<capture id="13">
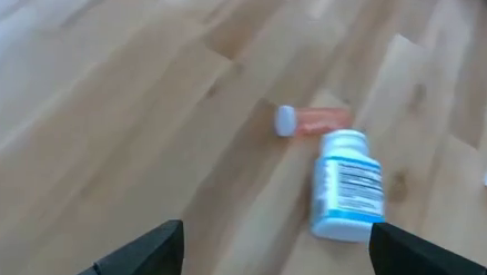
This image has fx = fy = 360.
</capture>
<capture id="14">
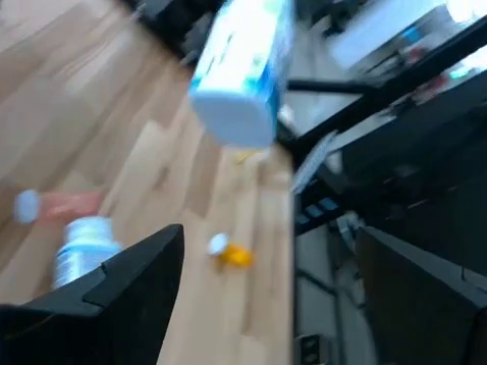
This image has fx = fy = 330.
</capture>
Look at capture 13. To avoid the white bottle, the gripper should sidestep left.
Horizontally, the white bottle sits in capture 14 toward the left.
